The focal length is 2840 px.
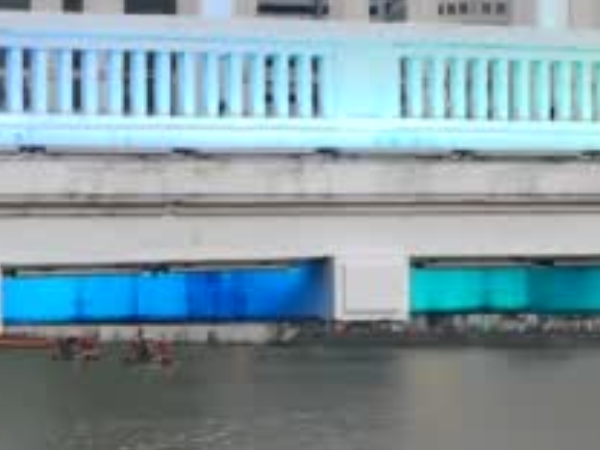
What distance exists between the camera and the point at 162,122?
69.5 ft

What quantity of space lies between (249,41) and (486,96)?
6.87ft

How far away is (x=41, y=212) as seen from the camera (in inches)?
799

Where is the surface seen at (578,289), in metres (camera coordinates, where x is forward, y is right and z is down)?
(24.21, 2.38, 0.56)

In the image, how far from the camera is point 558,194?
2236 cm

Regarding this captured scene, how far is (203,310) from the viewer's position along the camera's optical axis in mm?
22602

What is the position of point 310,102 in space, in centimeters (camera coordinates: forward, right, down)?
(2173, 8, -94)

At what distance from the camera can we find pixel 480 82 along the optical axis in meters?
22.4

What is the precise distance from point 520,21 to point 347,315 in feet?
18.3

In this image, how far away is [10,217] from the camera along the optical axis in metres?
20.2

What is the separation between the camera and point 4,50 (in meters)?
20.6

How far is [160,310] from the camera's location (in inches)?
879

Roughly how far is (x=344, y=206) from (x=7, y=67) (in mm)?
2799

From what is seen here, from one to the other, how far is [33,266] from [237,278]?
240 cm

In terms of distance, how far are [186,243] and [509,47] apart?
3.32 metres

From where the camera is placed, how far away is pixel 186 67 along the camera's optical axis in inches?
840

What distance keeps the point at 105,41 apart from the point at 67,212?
141 cm

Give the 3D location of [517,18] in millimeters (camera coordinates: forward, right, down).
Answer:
(26369, 2028, -1921)
